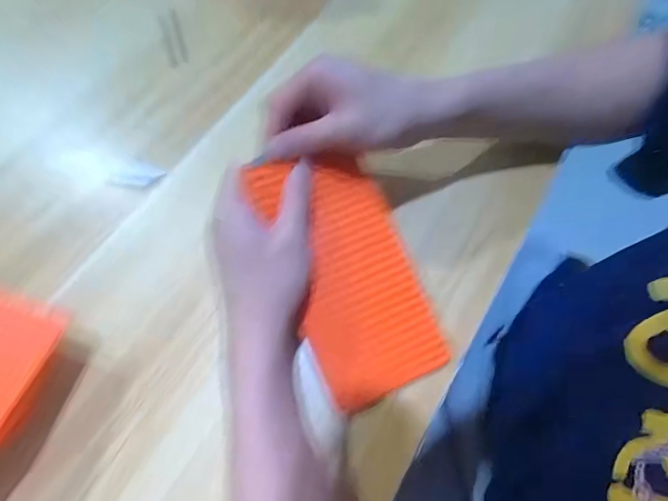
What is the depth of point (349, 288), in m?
0.292
